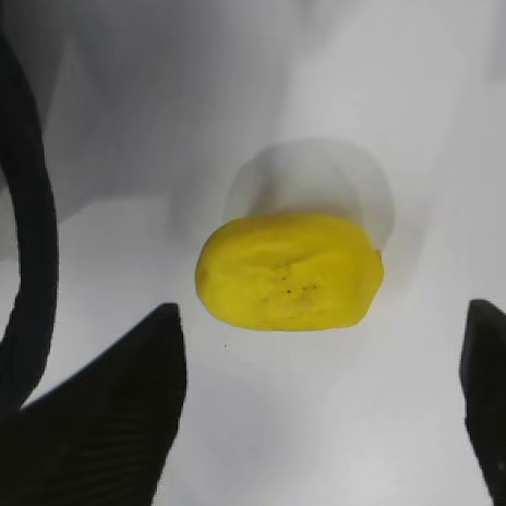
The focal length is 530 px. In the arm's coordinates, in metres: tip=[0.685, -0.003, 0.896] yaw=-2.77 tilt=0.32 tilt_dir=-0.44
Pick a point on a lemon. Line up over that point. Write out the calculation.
Lemon: pixel (290, 270)
Where the gripper would land: (360, 260)
Error right in the picture ~ -0.022 m
Error up in the picture ~ -0.002 m
Picture right, in the arm's axes = (cos(yaw), sin(yaw)) = (cos(-2.77), sin(-2.77)) = (-0.932, -0.363)
Picture up, in the arm's axes = (-sin(yaw), cos(yaw)) = (0.363, -0.932)
Move = error right * picture right + error up * picture up = -0.022 * (-0.932, -0.363) + (-0.002) * (0.363, -0.932) = (0.020, 0.010) m
New position = tip + move = (0.685, -0.003) + (0.020, 0.010) = (0.705, 0.007) m
Length of the move = sqrt(0.020**2 + 0.010**2) = 0.022 m
Already lined up (within 0.02 m)? 0.022 >= 0.02, so no
